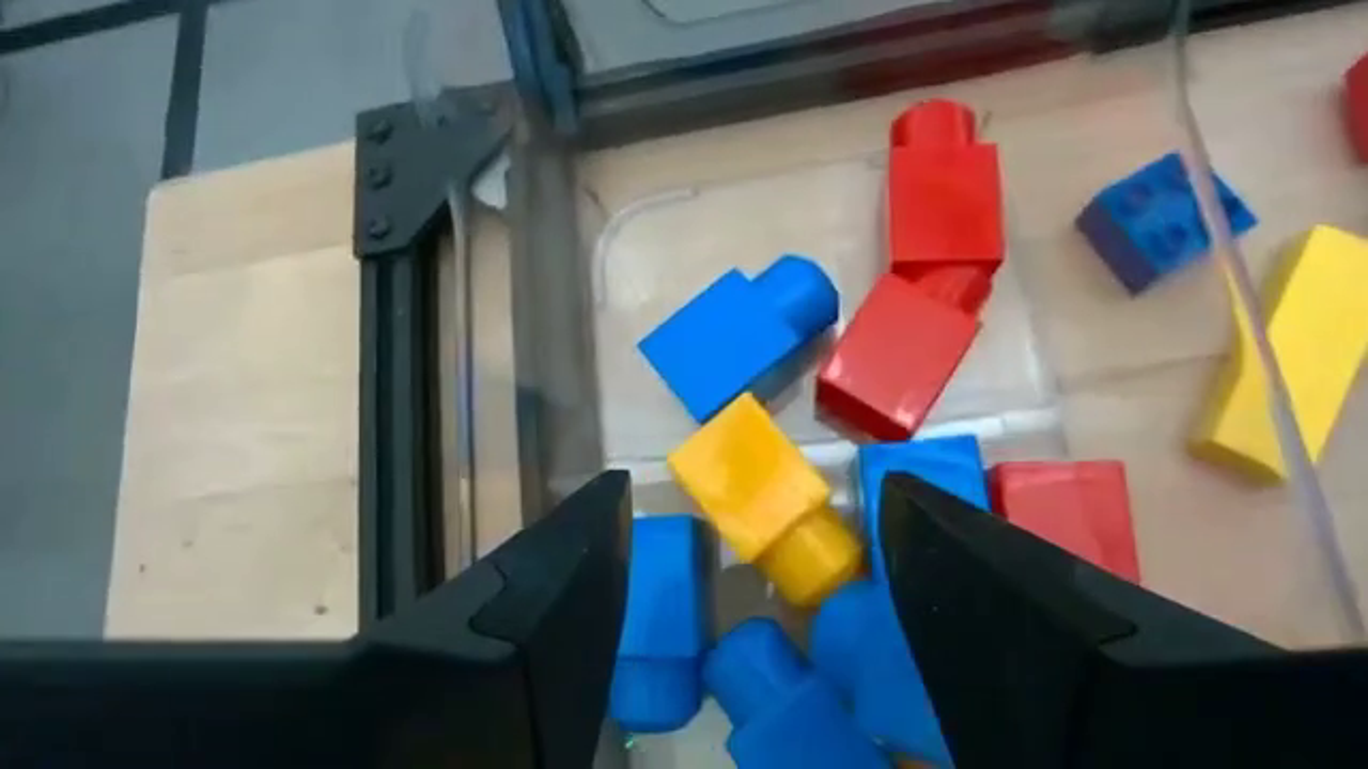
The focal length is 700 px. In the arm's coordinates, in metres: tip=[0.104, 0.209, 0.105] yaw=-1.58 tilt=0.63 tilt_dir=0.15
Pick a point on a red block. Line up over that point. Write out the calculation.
Red block: pixel (885, 374)
Going straight down, the gripper lands at: (763, 541)
Error right in the image: about 0.035 m
Error up in the image: about 0.044 m
Image right, in the arm's axes = (cos(yaw), sin(yaw)) = (cos(-1.58), sin(-1.58)) = (-0.009, -1.000)
Image up, in the arm's axes = (-sin(yaw), cos(yaw)) = (1.000, -0.009)
Move = error right * image right + error up * image up = 0.035 * (-0.009, -1.000) + 0.044 * (1.000, -0.009) = (0.044, -0.035) m
New position = tip + move = (0.104, 0.209) + (0.044, -0.035) = (0.148, 0.174) m
Length of the move = sqrt(0.044^2 + (-0.035)^2) = 0.056 m
Lined up already (within 0.02 m)? 0.056 >= 0.02, so no
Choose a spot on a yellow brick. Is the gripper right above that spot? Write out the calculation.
Yellow brick: pixel (742, 471)
Going straight down, the gripper lands at: (763, 541)
Error right in the image: about -0.005 m
Error up in the image: about 0.019 m
Image right, in the arm's axes = (cos(yaw), sin(yaw)) = (cos(-1.58), sin(-1.58)) = (-0.009, -1.000)
Image up, in the arm's axes = (-sin(yaw), cos(yaw)) = (1.000, -0.009)
Move = error right * image right + error up * image up = -0.005 * (-0.009, -1.000) + 0.019 * (1.000, -0.009) = (0.019, 0.005) m
New position = tip + move = (0.104, 0.209) + (0.019, 0.005) = (0.123, 0.214) m
Length of the move = sqrt(0.019^2 + 0.005^2) = 0.01965 m
Lined up (within 0.02 m)? 0.01965 < 0.02, so yes
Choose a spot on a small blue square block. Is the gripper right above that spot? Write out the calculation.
Small blue square block: pixel (1142, 227)
Going straight down, the gripper lands at: (763, 541)
Error right in the image: about 0.115 m
Error up in the image: about 0.092 m
Image right, in the arm's axes = (cos(yaw), sin(yaw)) = (cos(-1.58), sin(-1.58)) = (-0.009, -1.000)
Image up, in the arm's axes = (-sin(yaw), cos(yaw)) = (1.000, -0.009)
Move = error right * image right + error up * image up = 0.115 * (-0.009, -1.000) + 0.092 * (1.000, -0.009) = (0.091, -0.116) m
New position = tip + move = (0.104, 0.209) + (0.091, -0.116) = (0.195, 0.093) m
Length of the move = sqrt(0.091^2 + (-0.116)^2) = 0.147 m
Lined up (within 0.02 m)? 0.147 >= 0.02, so no
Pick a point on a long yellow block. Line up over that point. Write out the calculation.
Long yellow block: pixel (1317, 285)
Going straight down, the gripper lands at: (763, 541)
Error right in the image: about 0.161 m
Error up in the image: about 0.072 m
Image right, in the arm's axes = (cos(yaw), sin(yaw)) = (cos(-1.58), sin(-1.58)) = (-0.009, -1.000)
Image up, in the arm's axes = (-sin(yaw), cos(yaw)) = (1.000, -0.009)
Move = error right * image right + error up * image up = 0.161 * (-0.009, -1.000) + 0.072 * (1.000, -0.009) = (0.071, -0.162) m
New position = tip + move = (0.104, 0.209) + (0.071, -0.162) = (0.175, 0.047) m
Length of the move = sqrt(0.071^2 + (-0.162)^2) = 0.177 m
Lined up already (within 0.02 m)? 0.177 >= 0.02, so no
